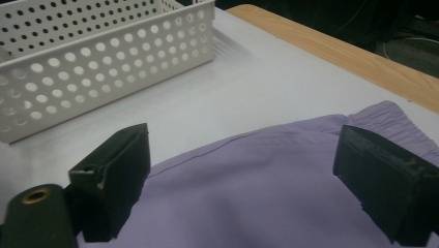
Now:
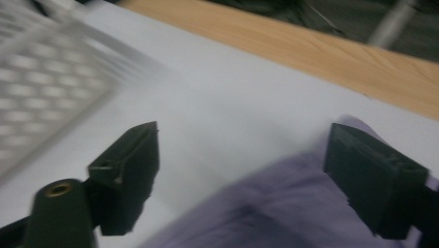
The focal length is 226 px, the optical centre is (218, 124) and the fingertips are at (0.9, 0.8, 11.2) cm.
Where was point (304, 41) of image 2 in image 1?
[367, 61]
